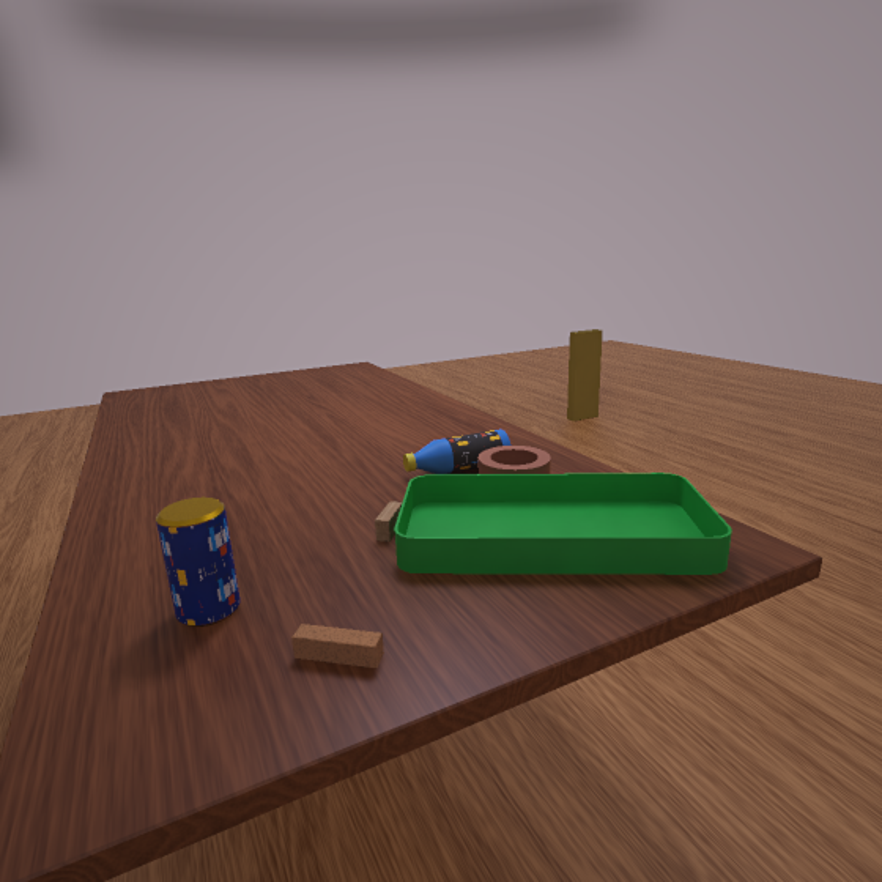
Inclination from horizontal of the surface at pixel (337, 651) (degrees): 89
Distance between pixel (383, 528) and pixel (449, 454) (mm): 239
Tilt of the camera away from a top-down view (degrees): 72
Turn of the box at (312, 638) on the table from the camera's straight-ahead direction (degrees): 77
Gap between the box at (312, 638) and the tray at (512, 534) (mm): 147
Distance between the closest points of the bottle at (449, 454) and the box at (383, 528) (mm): 144
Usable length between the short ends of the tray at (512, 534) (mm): 388
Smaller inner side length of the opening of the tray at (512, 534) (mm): 196
